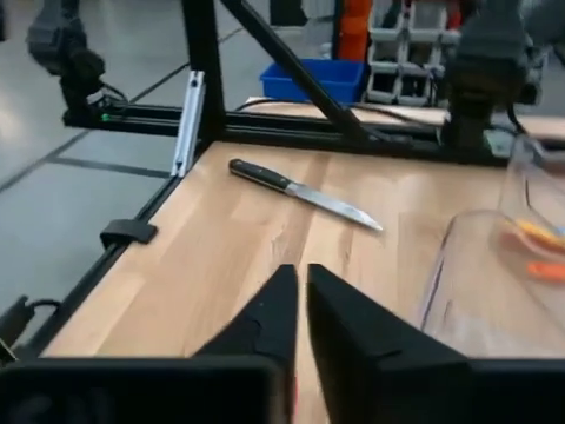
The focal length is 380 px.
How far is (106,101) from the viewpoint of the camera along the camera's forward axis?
635 mm

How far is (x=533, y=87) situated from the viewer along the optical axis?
194.3 centimetres

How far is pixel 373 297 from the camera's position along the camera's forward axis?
0.34 metres

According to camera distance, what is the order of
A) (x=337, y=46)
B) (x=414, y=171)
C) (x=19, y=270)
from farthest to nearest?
1. (x=337, y=46)
2. (x=19, y=270)
3. (x=414, y=171)

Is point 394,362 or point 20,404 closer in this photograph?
point 20,404

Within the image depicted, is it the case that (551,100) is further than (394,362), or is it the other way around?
(551,100)

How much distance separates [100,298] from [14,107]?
3.29m

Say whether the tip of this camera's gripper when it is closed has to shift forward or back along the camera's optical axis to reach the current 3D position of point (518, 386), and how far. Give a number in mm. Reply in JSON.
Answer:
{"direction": "back", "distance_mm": 74}

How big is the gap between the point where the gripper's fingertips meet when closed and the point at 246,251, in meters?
0.29

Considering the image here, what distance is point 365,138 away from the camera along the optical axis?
532 mm

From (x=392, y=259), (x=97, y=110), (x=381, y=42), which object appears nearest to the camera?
(x=392, y=259)

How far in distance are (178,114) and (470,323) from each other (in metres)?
0.52

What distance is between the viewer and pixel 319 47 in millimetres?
2589

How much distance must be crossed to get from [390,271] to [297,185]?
16.1cm

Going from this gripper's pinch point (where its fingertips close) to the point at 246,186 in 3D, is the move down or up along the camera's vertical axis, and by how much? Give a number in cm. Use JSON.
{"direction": "up", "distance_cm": 5.1}

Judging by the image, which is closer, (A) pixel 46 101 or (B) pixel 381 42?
(B) pixel 381 42

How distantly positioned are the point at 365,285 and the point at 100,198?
182.5 cm

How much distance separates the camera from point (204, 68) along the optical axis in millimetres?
520

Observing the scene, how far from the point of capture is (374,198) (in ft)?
1.52

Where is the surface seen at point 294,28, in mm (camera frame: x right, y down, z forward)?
(121, -1855, 3846)

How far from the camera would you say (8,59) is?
3.82m

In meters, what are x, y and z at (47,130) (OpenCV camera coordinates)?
(-1.627, -0.567, 2.523)

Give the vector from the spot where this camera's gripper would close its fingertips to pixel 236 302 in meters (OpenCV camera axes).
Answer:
(-0.047, 0.062, 0.229)

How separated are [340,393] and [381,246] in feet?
1.09

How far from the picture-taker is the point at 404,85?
203.3 cm

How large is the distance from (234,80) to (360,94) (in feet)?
3.89

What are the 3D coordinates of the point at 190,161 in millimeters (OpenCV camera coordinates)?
(-128, -69, 519)
